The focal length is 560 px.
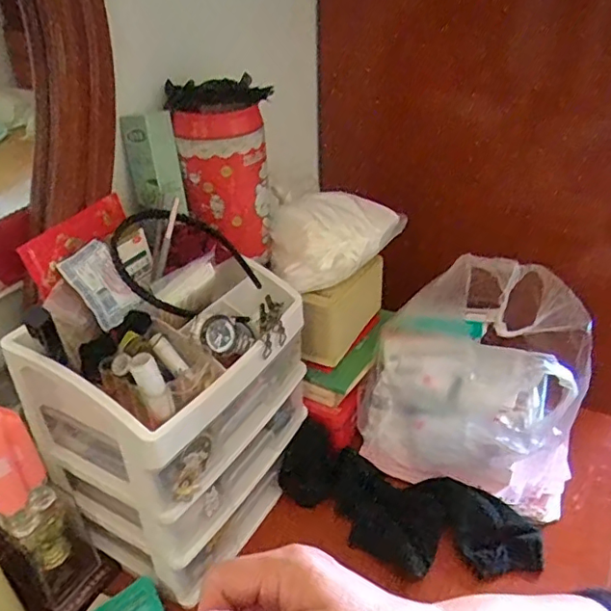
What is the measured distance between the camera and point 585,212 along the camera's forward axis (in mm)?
791

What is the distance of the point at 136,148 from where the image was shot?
565 millimetres

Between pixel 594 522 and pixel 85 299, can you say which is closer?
pixel 85 299

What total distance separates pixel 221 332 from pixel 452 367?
0.297 metres

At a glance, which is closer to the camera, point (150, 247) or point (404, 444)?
point (150, 247)

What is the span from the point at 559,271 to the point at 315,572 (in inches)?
35.41

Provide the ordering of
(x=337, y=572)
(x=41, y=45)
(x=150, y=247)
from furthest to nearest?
1. (x=150, y=247)
2. (x=41, y=45)
3. (x=337, y=572)

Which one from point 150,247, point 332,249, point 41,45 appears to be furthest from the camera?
point 332,249

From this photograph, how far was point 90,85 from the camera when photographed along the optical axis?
48.4cm

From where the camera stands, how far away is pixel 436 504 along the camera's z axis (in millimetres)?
617

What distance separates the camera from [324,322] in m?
0.631

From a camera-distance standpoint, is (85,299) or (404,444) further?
(404,444)

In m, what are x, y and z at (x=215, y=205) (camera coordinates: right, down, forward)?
(-0.098, -0.108, 0.609)

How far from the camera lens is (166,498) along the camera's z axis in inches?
18.50

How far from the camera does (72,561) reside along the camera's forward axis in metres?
0.556

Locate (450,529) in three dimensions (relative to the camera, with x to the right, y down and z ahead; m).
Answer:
(0.155, 0.239, 0.600)

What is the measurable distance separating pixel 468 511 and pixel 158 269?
41.5 centimetres

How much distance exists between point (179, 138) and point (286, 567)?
448 mm

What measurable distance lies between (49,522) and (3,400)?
130 mm

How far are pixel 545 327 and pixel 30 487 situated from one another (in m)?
0.534

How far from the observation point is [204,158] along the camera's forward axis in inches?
22.91

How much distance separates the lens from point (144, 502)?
47.8 cm

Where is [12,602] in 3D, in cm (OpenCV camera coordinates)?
(-26.3, 26.6, 50.3)
